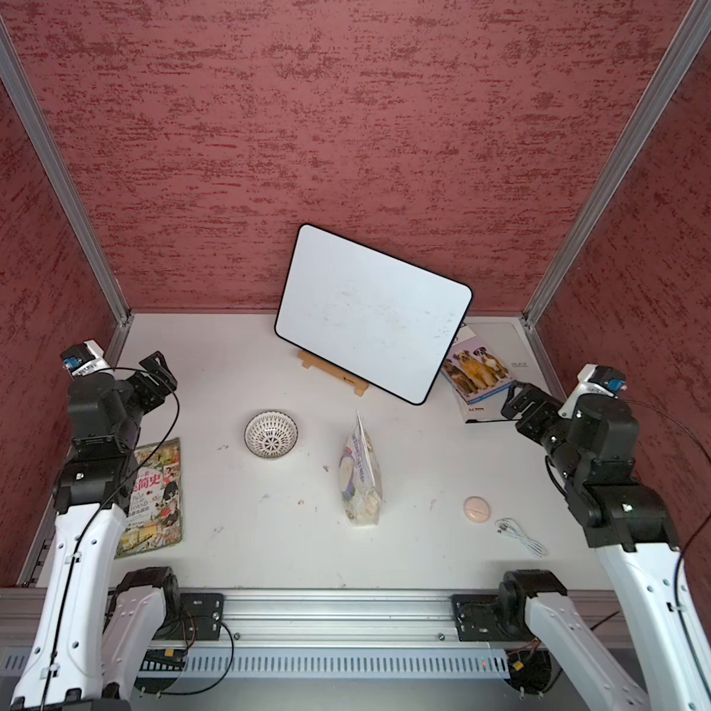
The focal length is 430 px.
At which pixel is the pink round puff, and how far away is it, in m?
(477, 509), 0.865 m
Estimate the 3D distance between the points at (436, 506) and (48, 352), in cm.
88.1
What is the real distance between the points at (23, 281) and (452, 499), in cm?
96.9
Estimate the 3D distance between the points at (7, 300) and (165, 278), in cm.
43.2
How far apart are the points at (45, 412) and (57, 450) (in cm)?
10.0
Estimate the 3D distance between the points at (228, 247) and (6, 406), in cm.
59.5
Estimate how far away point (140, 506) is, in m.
0.88
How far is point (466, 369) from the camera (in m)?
1.07
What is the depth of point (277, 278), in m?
1.17
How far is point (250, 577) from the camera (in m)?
0.81
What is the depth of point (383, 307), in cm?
95.3
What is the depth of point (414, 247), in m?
1.10
